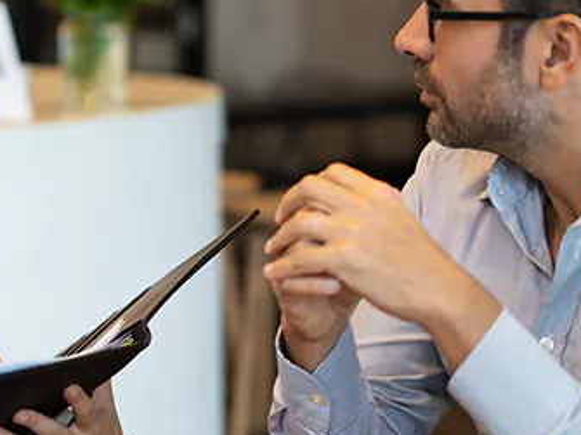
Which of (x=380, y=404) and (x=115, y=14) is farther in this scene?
(x=115, y=14)

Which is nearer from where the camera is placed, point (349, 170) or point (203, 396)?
point (349, 170)

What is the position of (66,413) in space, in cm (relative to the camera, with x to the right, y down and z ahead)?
(-22, 19, 176)

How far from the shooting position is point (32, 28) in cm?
862

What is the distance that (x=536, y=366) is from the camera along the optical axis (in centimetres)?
149

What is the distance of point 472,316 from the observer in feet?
4.91

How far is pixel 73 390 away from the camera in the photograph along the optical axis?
1.70 m

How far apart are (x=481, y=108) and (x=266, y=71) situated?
251 inches

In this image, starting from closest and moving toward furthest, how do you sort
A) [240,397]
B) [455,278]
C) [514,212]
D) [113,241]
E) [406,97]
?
[455,278] → [514,212] → [113,241] → [240,397] → [406,97]

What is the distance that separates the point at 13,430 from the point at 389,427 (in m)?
0.39

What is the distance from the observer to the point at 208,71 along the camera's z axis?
319 inches

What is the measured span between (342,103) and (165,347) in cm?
371

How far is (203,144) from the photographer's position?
3.92 m

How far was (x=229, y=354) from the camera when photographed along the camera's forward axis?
5.90 m

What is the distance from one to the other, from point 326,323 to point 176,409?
2.19 metres

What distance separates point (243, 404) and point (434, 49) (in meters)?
2.86

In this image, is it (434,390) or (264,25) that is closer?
(434,390)

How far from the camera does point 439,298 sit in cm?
150

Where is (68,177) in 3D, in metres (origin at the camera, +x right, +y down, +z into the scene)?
(-0.44, -0.08, 3.50)

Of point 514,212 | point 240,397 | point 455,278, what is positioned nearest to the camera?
point 455,278

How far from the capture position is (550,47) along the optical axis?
1.68 metres

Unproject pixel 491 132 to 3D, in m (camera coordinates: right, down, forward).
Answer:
(0.19, -0.08, 1.71)

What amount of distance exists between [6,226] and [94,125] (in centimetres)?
29
